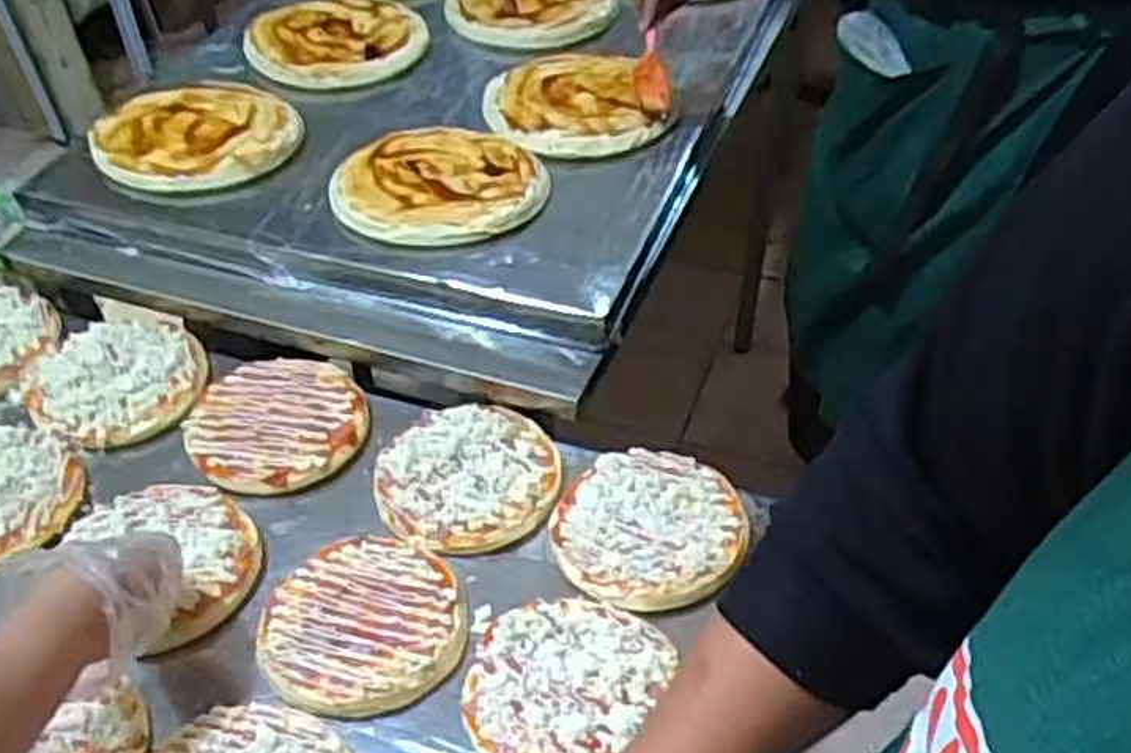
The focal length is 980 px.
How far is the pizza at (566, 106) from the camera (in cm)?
105.8
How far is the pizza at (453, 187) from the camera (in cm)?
94.9
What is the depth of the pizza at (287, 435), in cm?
85.4
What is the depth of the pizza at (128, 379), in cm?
88.8
